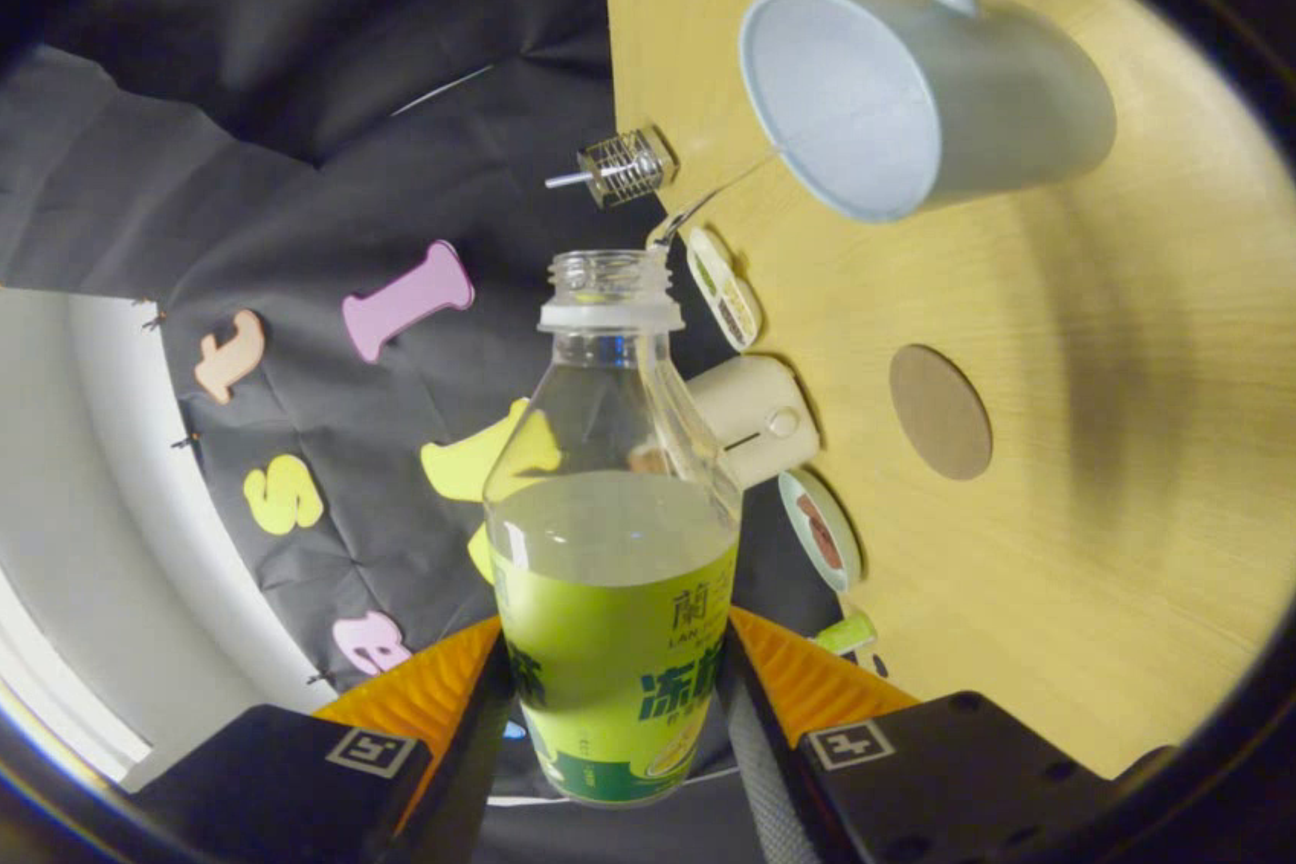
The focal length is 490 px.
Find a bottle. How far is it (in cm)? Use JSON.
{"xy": [609, 490], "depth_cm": 9.5}
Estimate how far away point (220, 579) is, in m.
1.058
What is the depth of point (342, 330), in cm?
84.5
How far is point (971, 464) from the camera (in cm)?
24.7
